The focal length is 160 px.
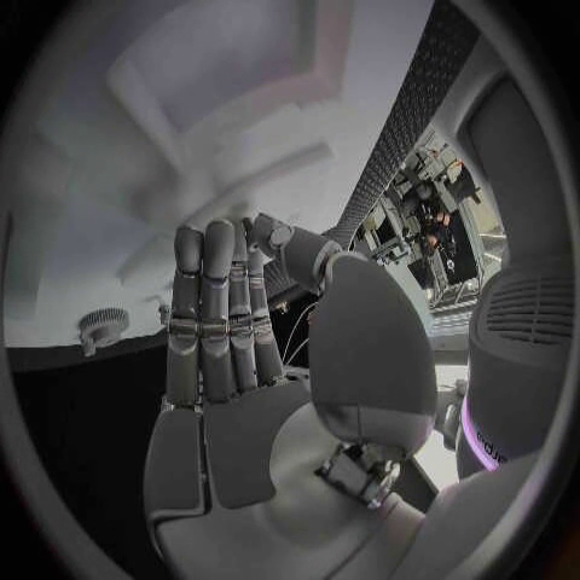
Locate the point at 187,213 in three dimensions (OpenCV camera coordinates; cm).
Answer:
(-6.2, -3.8, 8.7)

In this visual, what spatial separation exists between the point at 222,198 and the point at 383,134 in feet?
0.456

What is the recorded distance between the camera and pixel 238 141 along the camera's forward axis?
0.065 metres

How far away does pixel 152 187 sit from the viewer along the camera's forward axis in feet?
0.190

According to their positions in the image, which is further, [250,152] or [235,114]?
[250,152]

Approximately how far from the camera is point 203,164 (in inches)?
2.59

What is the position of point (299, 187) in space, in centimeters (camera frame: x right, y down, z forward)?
(1.0, -6.5, 12.0)

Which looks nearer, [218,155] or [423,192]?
[218,155]

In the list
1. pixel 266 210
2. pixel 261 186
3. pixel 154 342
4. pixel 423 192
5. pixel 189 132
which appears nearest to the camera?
pixel 189 132

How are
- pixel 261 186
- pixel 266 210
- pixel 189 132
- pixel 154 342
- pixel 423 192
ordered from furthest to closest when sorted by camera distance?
pixel 423 192
pixel 154 342
pixel 266 210
pixel 261 186
pixel 189 132

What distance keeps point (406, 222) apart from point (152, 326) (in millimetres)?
2809

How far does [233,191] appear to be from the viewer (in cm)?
9.2

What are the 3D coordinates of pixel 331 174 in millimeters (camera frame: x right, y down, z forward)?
(39, -79, 123)

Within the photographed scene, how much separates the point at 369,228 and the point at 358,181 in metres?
1.260

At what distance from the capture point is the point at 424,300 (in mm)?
2502

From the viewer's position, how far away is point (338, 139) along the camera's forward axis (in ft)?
0.292

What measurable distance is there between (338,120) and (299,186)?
5.2 centimetres

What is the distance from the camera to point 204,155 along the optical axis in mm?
61

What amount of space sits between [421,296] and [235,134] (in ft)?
11.929

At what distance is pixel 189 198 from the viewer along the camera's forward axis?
0.257 feet

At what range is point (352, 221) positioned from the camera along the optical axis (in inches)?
11.26

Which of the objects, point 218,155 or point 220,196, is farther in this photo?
point 220,196

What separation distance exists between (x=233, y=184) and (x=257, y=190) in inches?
0.75
